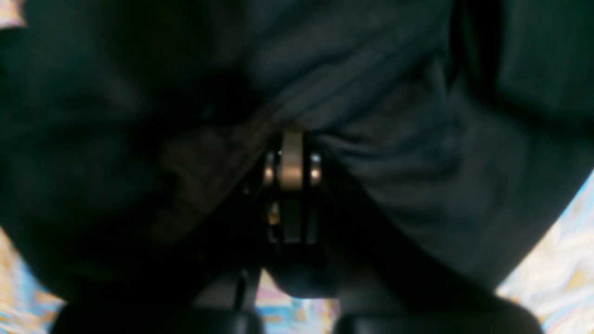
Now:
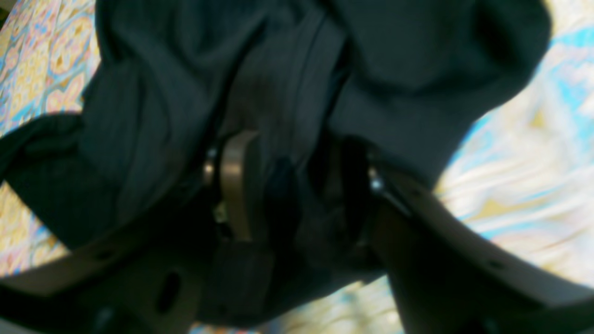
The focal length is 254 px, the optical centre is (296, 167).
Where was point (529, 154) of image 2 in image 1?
out of view
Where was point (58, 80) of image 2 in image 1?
out of view
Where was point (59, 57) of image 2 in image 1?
out of view
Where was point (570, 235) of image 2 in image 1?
out of view
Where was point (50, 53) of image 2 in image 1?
out of view
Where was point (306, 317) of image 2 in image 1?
out of view
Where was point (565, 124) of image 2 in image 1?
out of view
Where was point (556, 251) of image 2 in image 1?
out of view
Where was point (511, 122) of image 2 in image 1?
out of view
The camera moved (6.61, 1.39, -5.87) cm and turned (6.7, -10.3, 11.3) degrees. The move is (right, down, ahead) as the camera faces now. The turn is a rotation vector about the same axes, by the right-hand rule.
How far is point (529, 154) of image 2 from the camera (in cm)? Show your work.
Same point in image 1: out of view, so can't triangulate
Estimated depth ~ 14.1 cm
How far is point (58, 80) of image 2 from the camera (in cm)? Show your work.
Same point in image 1: out of view, so can't triangulate
Estimated depth ~ 30.2 cm
